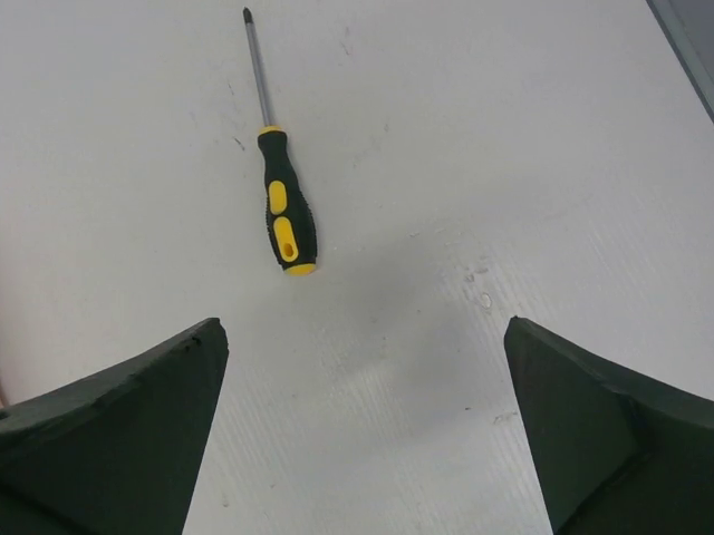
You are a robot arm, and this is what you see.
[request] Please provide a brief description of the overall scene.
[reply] A screwdriver with a dark handle and yellow accents is on a pale, scuffed surface. Two dark gripper fingers enter the view from the lower left and lower right corners.
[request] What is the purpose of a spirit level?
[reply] A spirit level is used to check whether a surface is horizontal or vertical.
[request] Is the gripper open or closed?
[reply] The gripper is open.
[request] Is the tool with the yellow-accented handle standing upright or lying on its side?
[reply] It is lying on its side.
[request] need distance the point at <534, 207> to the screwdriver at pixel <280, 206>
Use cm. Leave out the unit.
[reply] 16.9
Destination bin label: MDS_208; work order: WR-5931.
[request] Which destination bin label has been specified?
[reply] MDS_208
